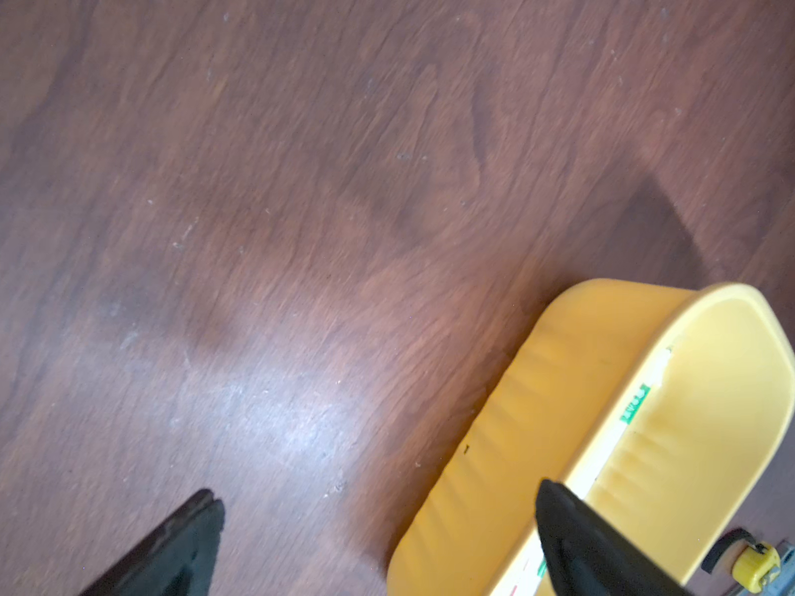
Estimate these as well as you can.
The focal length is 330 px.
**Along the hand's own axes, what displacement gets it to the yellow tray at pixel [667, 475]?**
Right: 194 mm / down: 116 mm / forward: 91 mm.

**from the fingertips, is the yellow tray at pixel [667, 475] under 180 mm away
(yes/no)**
No.

